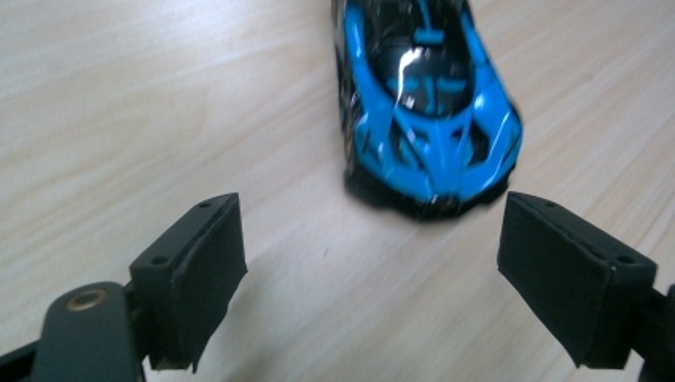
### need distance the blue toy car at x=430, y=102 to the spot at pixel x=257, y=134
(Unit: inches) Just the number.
2.8

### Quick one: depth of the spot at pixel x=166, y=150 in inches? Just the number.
5.5

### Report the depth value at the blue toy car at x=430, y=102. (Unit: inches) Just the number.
5.3

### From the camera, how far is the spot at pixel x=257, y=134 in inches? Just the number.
5.8

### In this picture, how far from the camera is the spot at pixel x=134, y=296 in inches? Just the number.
2.5

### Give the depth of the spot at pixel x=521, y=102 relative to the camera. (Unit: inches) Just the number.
6.8

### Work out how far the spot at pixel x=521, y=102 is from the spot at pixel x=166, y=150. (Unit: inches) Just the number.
6.6

